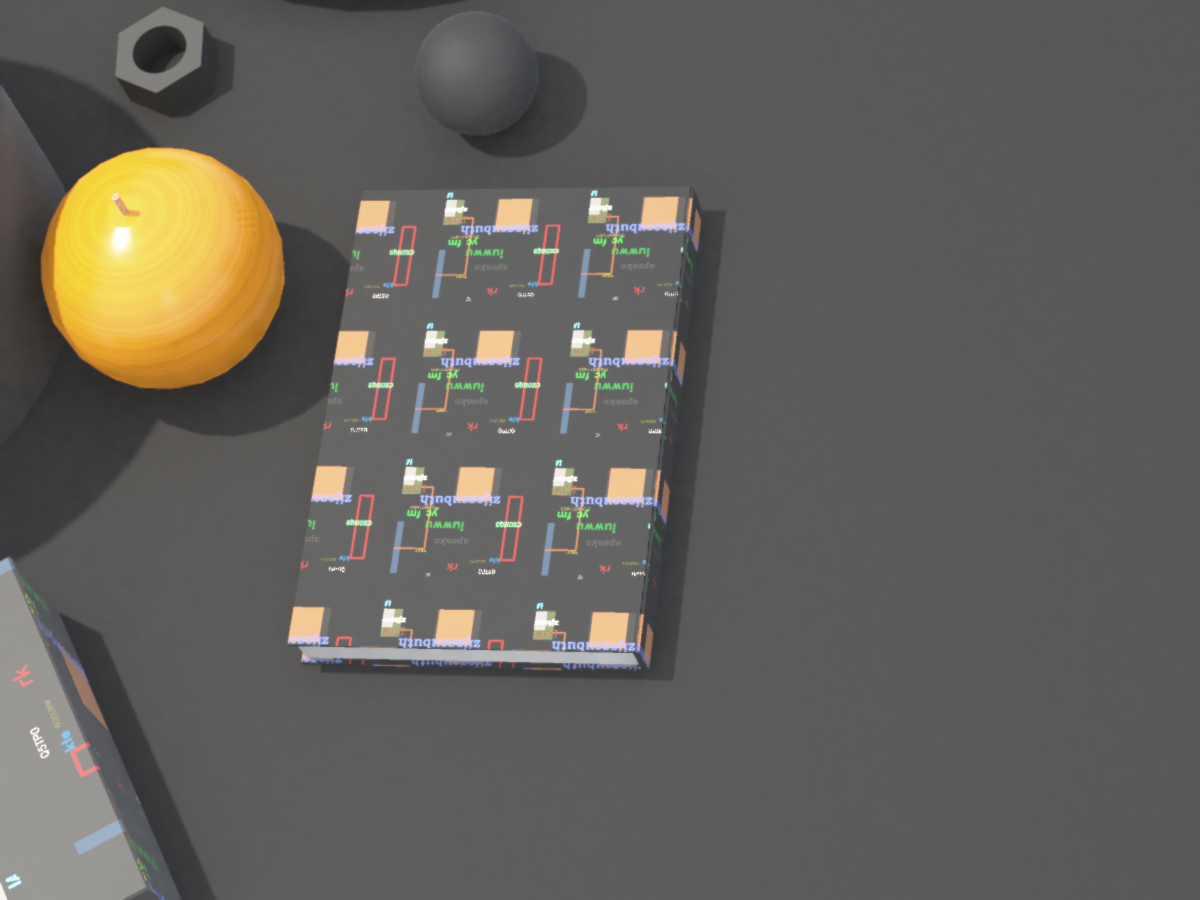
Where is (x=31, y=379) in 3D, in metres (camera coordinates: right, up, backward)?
(-0.197, 0.024, -1.179)

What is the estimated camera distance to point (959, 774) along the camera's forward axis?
105.0 cm

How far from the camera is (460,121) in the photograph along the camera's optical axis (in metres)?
1.170

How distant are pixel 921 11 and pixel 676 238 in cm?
12.4

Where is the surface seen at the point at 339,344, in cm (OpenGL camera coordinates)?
(-8.8, 3.6, -115.0)

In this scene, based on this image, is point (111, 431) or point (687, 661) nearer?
point (687, 661)

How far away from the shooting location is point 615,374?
112.2 centimetres

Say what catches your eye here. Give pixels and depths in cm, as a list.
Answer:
- book (500, 430): 112.2 cm

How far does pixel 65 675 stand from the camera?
1.093m

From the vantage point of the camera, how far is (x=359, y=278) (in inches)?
45.69

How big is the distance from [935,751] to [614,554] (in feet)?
0.399

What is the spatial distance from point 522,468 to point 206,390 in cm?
12.8

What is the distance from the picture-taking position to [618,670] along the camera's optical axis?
1091 mm

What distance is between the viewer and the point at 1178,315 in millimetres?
1104

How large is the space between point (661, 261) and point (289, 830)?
0.225m

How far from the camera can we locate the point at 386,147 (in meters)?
1.202

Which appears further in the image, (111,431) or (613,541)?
(111,431)
